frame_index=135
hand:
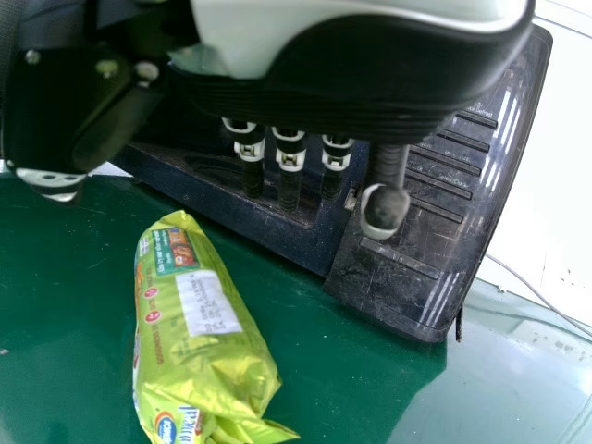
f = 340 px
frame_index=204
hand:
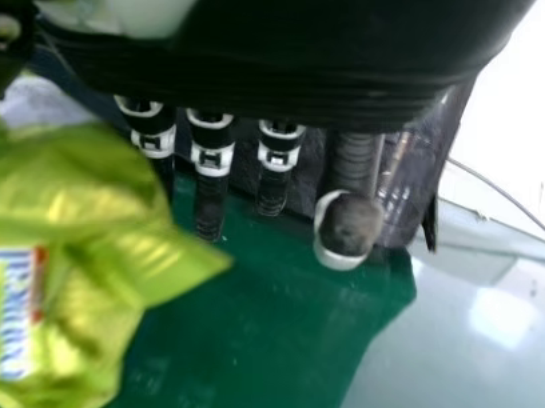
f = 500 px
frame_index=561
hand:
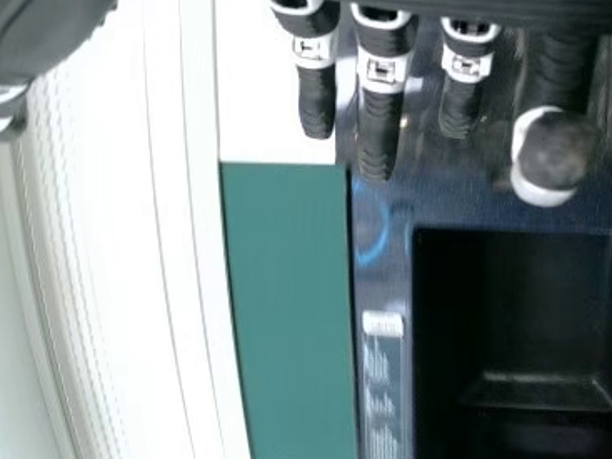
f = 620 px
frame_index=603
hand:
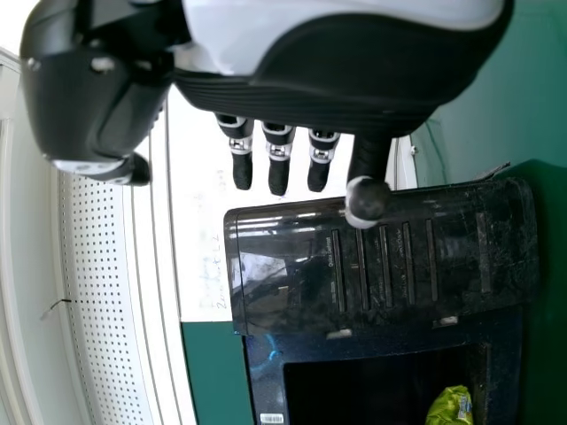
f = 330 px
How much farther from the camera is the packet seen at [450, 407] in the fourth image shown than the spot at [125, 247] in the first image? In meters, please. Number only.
0.047
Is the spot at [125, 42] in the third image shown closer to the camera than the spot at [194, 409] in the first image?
No
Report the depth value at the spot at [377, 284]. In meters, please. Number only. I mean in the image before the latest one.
0.320
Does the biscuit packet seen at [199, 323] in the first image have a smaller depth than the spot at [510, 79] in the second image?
Yes
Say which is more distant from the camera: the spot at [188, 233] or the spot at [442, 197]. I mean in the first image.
spot at [442, 197]
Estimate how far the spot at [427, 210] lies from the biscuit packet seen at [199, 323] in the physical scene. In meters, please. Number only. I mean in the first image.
0.183
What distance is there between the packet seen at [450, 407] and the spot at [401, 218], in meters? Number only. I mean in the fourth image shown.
0.207
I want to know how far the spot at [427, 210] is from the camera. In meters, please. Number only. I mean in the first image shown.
0.240
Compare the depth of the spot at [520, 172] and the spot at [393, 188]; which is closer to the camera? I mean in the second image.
spot at [393, 188]
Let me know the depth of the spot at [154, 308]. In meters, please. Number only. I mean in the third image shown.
0.873
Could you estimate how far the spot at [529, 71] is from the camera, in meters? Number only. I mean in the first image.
0.207
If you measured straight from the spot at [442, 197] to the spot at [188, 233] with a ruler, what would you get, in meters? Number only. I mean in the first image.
0.170
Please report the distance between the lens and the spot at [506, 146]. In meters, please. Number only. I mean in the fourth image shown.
0.296
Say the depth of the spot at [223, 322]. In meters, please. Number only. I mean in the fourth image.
0.675
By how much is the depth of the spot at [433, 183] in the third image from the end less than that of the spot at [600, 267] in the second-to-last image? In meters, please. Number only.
0.334
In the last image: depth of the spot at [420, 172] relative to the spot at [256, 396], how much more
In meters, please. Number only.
0.368
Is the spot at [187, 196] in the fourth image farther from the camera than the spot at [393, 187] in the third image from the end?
Yes
